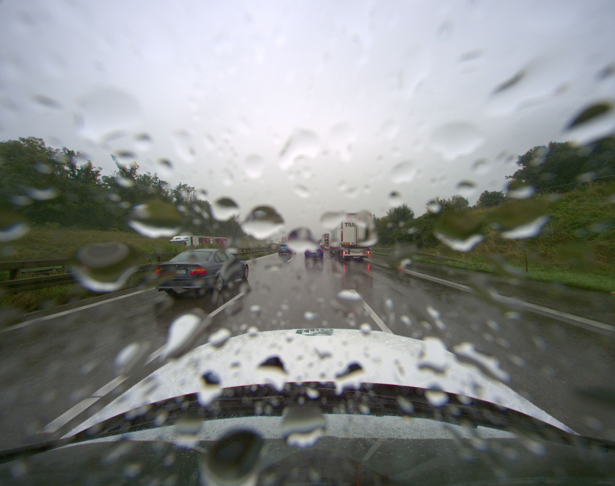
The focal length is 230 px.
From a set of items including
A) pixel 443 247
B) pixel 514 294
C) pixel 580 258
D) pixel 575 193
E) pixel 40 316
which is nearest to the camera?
pixel 40 316

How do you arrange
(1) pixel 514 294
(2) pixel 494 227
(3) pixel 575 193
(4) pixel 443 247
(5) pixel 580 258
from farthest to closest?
(4) pixel 443 247 > (2) pixel 494 227 > (3) pixel 575 193 > (5) pixel 580 258 > (1) pixel 514 294

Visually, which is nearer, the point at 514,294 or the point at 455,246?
the point at 514,294

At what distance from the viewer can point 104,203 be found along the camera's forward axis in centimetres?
5759

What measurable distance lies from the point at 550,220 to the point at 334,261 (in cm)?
1438

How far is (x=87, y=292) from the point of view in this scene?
695 cm

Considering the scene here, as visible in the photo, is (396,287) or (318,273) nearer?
(396,287)

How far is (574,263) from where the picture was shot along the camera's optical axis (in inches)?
427

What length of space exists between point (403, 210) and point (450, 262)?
22210 mm

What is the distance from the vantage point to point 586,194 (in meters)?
14.7

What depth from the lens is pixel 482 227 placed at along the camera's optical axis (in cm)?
1960

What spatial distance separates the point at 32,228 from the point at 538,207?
58.3 metres

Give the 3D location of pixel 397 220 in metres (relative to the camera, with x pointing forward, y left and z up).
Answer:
(36.65, -13.58, 3.31)

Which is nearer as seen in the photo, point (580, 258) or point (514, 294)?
point (514, 294)

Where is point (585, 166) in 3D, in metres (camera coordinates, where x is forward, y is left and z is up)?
(69.86, -83.08, 22.37)

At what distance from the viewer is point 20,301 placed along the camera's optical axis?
5443mm

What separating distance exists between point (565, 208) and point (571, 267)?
5.96m

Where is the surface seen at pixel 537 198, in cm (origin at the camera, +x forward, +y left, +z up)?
(1814, -1777, 337)

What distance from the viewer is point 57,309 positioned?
592 centimetres

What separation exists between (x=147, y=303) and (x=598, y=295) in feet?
43.6

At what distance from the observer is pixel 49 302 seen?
19.8 feet

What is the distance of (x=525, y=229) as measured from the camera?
14.8 m

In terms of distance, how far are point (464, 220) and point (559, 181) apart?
84.0 m
